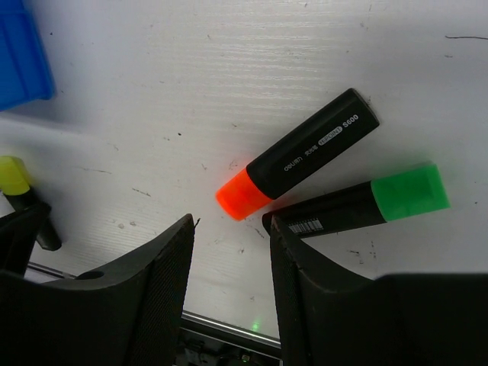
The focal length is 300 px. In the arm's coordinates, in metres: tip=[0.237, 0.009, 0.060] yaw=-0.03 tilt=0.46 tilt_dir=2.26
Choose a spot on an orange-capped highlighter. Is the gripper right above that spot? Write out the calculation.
Orange-capped highlighter: at (343, 122)
Going straight down, the gripper lands at: (252, 186)
Error right in the image: about 0.045 m
Error up in the image: about 0.043 m
Image right, in the arm's axes = (cos(yaw), sin(yaw)) = (cos(-0.03), sin(-0.03)) = (1.000, -0.030)
Image up, in the arm's axes = (-sin(yaw), cos(yaw)) = (0.030, 1.000)
Move = error right * image right + error up * image up = 0.045 * (1.000, -0.030) + 0.043 * (0.030, 1.000) = (0.046, 0.042) m
Target = tip + move = (0.237, 0.009) + (0.046, 0.042) = (0.283, 0.051) m
Distance to move = sqrt(0.046^2 + 0.042^2) = 0.062 m
Lined up (within 0.02 m)? 0.062 >= 0.02, so no
